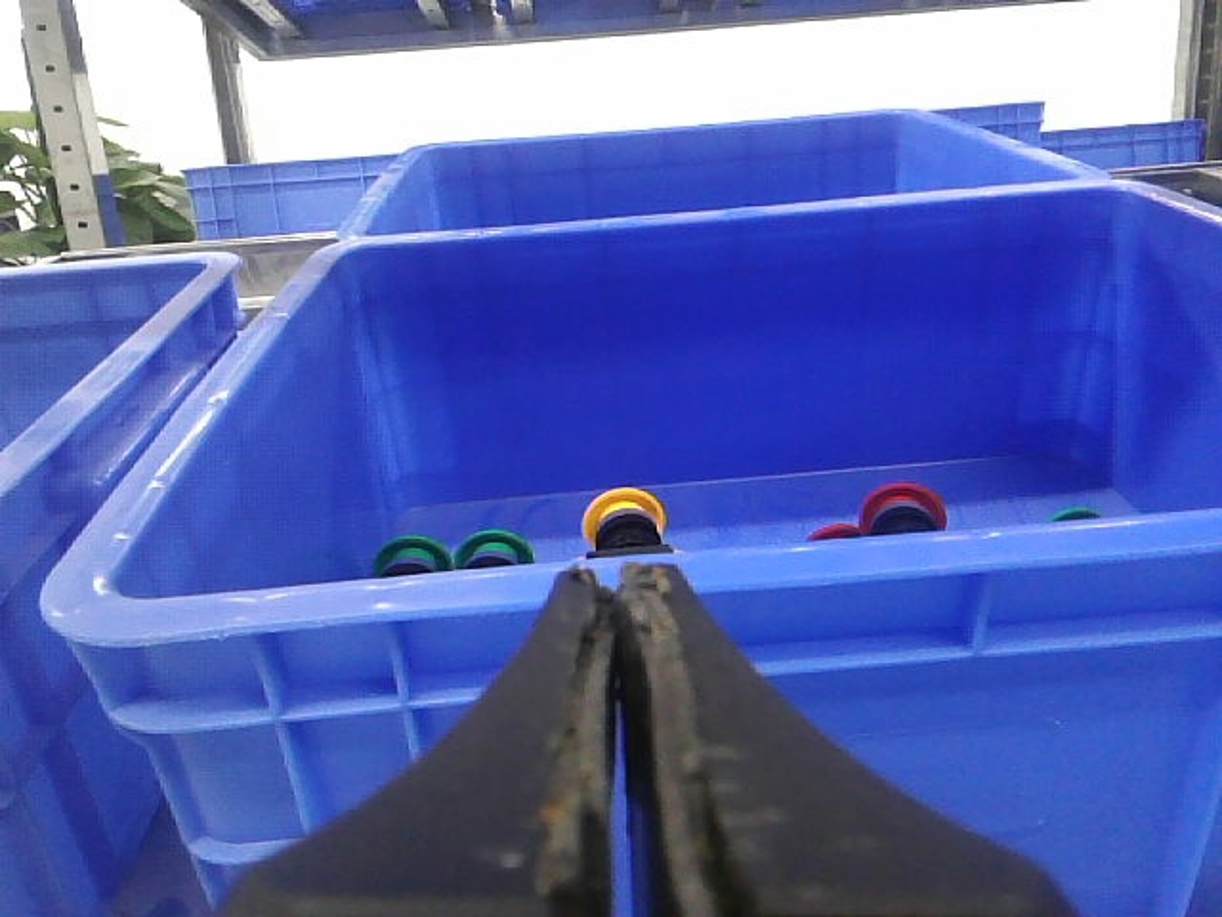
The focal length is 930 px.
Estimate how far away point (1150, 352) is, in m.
0.474
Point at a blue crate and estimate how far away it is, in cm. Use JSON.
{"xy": [554, 180], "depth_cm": 79.4}
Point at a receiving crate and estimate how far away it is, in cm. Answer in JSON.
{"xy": [766, 363], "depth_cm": 52.0}
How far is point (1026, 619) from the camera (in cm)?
22.0
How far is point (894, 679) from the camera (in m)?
0.225
